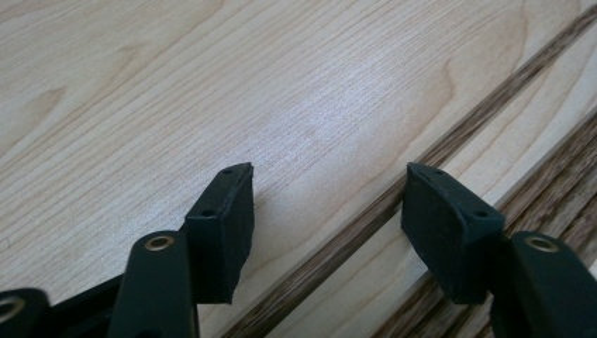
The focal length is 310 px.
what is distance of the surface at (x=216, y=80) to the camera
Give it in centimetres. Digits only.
12.8
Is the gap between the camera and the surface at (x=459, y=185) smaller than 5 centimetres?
No
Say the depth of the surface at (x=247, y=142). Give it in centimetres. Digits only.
11.8
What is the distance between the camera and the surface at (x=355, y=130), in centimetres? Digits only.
12.0
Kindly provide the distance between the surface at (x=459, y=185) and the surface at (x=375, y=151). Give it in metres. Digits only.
0.041
